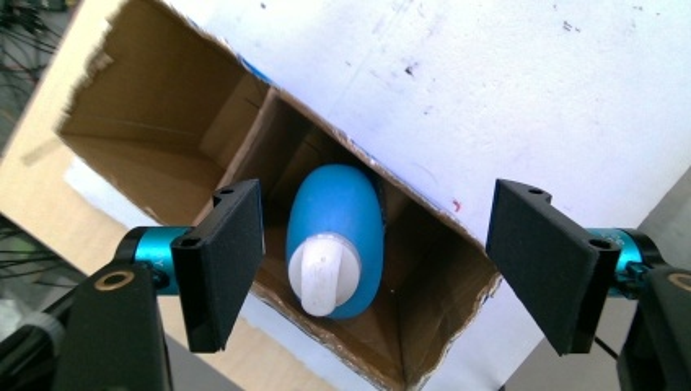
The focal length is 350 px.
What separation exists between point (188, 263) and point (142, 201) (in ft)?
0.507

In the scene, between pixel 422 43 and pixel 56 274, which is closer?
pixel 422 43

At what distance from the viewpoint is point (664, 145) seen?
315 millimetres

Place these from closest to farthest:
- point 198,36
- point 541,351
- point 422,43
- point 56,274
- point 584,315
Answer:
point 584,315 → point 198,36 → point 422,43 → point 541,351 → point 56,274

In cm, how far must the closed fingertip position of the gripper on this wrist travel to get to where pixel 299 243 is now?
7.0

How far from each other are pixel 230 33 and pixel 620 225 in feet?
1.365

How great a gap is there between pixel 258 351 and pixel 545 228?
37.9 centimetres

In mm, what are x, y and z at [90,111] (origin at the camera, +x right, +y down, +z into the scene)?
(-152, -50, 210)

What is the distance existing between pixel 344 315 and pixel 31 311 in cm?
144.8

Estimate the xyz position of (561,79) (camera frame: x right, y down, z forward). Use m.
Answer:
(0.198, -0.105, 0.319)

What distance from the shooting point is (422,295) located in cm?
27.4

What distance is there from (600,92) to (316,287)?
32.4cm

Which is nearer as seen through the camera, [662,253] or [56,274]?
[662,253]

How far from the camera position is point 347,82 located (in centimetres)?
33.9

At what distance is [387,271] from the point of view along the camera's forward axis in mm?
352

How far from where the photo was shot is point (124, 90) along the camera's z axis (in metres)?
0.224

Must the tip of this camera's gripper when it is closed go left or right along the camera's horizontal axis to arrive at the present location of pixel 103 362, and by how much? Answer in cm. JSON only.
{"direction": "left", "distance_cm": 4.3}

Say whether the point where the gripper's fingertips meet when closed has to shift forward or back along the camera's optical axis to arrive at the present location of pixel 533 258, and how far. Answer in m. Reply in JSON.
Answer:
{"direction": "back", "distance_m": 0.027}

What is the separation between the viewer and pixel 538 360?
0.356 metres

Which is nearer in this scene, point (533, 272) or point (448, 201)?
point (533, 272)

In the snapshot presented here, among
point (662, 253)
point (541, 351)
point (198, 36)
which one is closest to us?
point (198, 36)

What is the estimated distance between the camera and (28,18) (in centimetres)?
106.5

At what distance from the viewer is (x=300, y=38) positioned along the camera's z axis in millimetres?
340

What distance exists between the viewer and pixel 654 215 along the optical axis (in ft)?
1.493

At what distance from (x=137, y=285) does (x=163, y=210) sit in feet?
0.523

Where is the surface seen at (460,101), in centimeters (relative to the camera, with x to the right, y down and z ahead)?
(10.9, -8.7, 33.0)

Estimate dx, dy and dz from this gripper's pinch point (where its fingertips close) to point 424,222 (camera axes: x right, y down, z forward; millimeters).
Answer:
(68, 21, 231)
